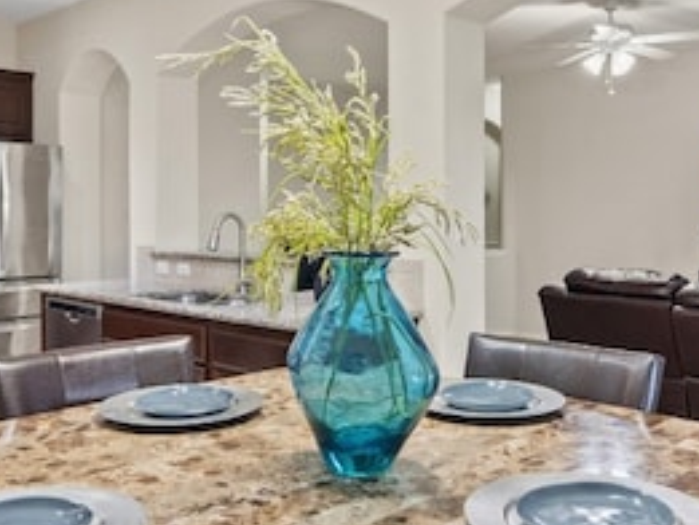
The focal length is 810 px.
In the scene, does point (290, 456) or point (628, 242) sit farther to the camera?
point (628, 242)

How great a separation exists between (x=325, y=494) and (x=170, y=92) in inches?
153

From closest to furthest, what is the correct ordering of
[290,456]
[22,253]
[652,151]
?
[290,456], [22,253], [652,151]

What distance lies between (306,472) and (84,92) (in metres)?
4.83

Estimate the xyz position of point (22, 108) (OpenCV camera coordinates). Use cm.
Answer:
(-229, -110, 578)

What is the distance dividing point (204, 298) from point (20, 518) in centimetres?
312

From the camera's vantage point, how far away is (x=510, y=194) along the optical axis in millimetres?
8212

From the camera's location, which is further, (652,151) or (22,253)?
(652,151)

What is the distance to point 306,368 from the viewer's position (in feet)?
4.33

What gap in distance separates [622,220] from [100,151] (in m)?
4.57

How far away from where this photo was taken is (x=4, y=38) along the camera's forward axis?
19.2 feet

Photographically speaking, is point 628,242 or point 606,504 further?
point 628,242

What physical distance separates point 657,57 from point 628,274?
3.48 meters

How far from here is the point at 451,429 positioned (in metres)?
1.63

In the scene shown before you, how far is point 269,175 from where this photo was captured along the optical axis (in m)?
7.29

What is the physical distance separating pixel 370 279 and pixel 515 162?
712 centimetres

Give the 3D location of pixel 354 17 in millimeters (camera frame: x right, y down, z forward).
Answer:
(43, -1580, 5098)

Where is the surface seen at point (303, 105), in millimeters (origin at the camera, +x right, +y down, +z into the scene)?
(-73, -265, 1349)

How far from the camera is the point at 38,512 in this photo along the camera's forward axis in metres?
1.13

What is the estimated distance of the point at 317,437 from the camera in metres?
1.34

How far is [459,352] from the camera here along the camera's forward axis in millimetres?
3210

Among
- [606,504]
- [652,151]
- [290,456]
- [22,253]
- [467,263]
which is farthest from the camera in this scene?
[652,151]

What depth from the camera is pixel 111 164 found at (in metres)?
5.93
